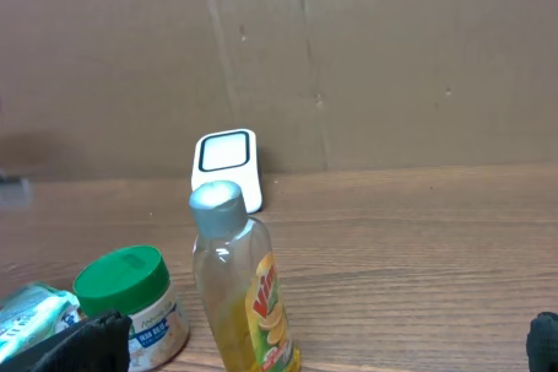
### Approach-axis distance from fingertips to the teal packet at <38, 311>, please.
176 millimetres.

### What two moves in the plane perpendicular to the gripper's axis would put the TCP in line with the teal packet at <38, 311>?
246 millimetres left, 156 millimetres down.

